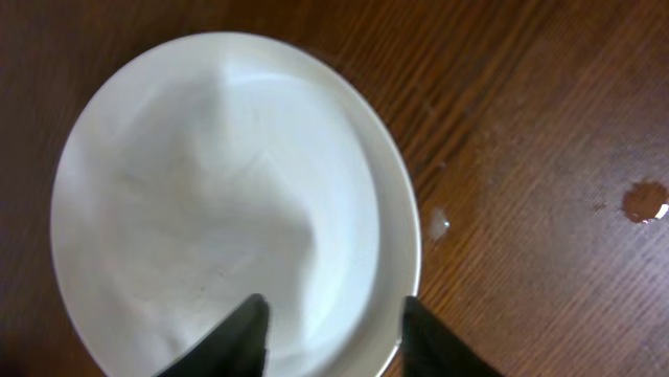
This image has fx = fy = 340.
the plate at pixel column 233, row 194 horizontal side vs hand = left
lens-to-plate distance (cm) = 16.8
